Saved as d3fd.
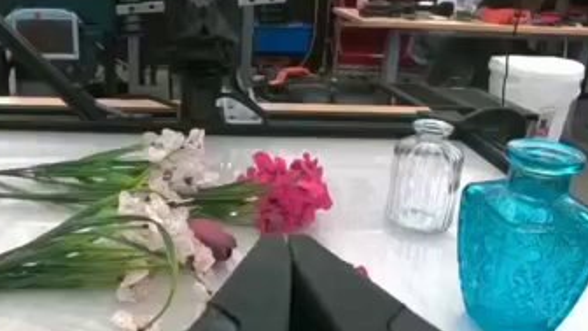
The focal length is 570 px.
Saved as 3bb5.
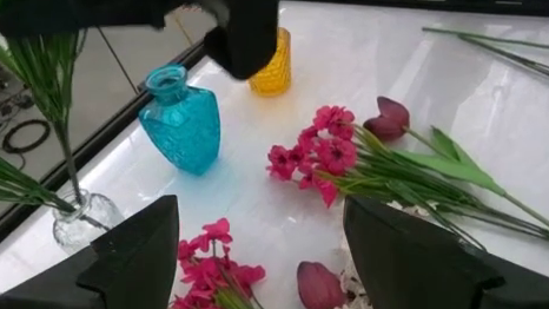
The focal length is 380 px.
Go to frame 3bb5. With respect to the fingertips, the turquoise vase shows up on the left side of the frame.
